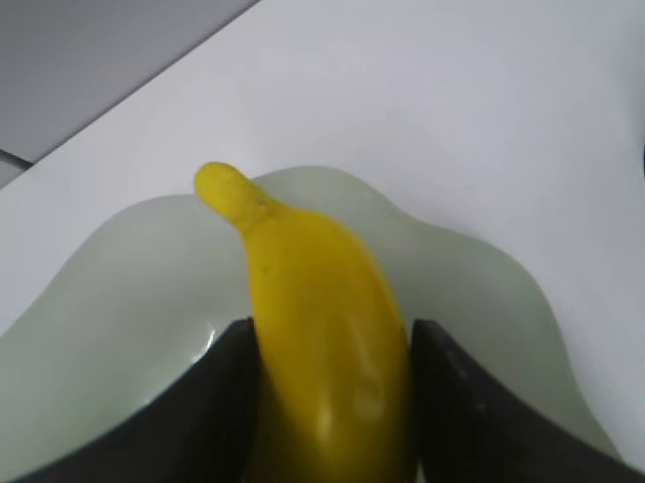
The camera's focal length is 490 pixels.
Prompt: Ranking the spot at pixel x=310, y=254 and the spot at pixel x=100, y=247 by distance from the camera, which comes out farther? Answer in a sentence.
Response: In terms of distance to the camera, between the spot at pixel x=310, y=254 and the spot at pixel x=100, y=247 the larger belongs to the spot at pixel x=100, y=247.

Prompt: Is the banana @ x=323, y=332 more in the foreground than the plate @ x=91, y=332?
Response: Yes

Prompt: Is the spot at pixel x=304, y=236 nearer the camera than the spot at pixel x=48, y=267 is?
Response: Yes

